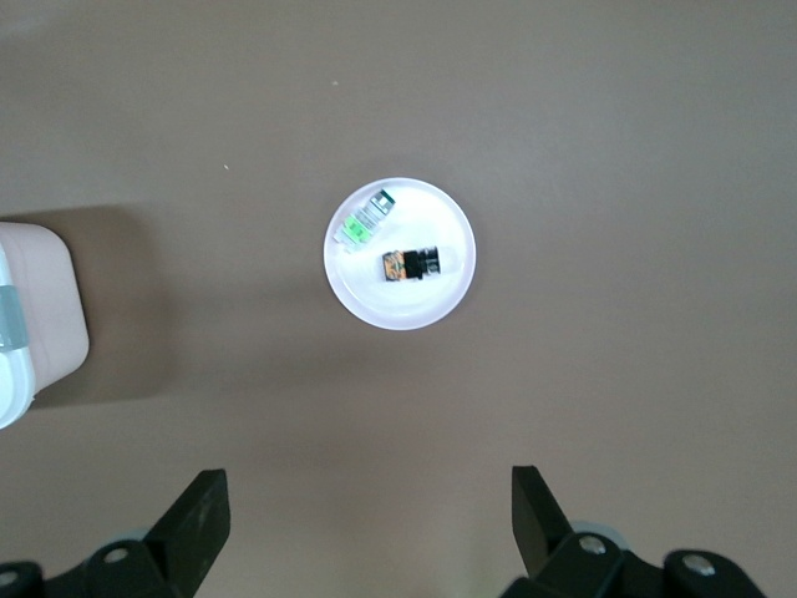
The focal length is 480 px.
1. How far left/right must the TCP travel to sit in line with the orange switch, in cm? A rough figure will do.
right by 3 cm
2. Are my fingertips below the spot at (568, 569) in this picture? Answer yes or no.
no
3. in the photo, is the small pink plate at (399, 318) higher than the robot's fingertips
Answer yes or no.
yes
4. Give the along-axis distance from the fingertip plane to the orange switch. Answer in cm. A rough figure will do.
about 44 cm
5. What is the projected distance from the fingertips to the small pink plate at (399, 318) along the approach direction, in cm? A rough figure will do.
about 45 cm
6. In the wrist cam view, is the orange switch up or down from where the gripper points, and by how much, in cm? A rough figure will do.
up by 5 cm
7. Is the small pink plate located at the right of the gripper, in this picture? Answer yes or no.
yes
